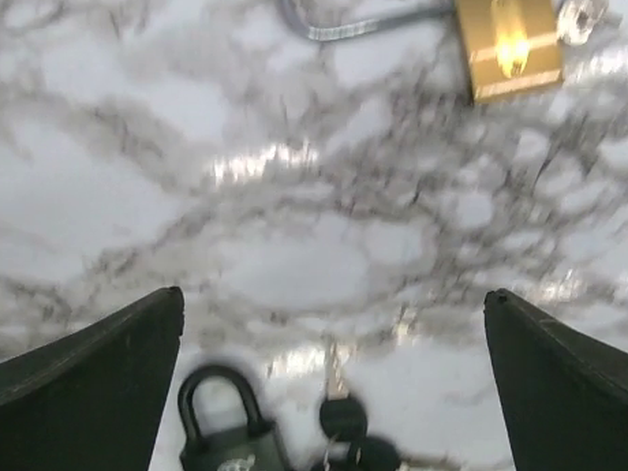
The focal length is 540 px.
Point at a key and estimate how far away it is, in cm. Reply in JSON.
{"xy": [374, 453], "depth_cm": 30.0}
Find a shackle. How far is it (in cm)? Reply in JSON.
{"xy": [208, 372], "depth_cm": 28.2}
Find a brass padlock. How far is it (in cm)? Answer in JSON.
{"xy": [511, 27], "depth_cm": 25.3}
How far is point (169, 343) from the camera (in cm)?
13.9
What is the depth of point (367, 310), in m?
0.291
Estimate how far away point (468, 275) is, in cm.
28.9
